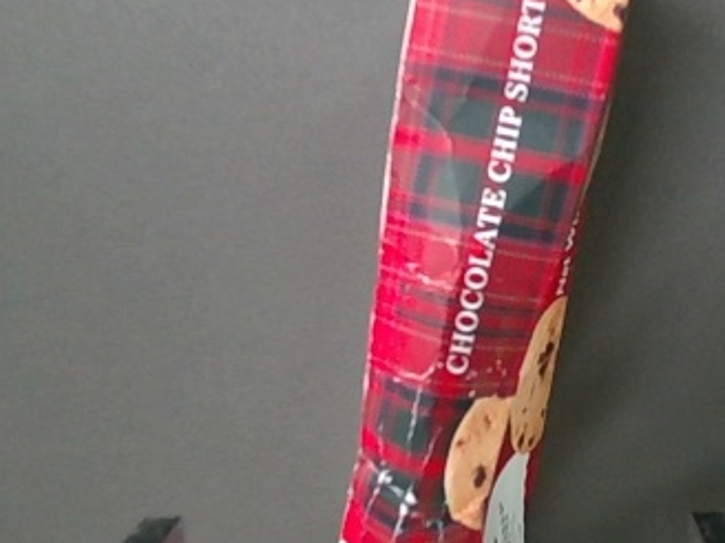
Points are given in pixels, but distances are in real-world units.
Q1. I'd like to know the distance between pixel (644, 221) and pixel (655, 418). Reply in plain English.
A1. Measured point to point, pixel (644, 221) and pixel (655, 418) are 0.060 m apart.

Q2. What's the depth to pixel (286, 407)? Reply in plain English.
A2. From the lens, pixel (286, 407) is about 0.272 m away.

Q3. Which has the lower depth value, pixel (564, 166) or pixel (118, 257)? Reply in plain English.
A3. Of pixel (564, 166) and pixel (118, 257), the lower depth value goes to pixel (564, 166).

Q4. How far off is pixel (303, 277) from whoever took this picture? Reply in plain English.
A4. The image puts pixel (303, 277) at a depth of 0.263 m.

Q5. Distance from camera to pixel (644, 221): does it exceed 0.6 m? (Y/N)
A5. N

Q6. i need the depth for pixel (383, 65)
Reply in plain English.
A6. Relative to the camera, pixel (383, 65) sits at a depth of 0.246 m.

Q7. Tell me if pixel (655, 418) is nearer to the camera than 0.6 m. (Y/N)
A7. Y

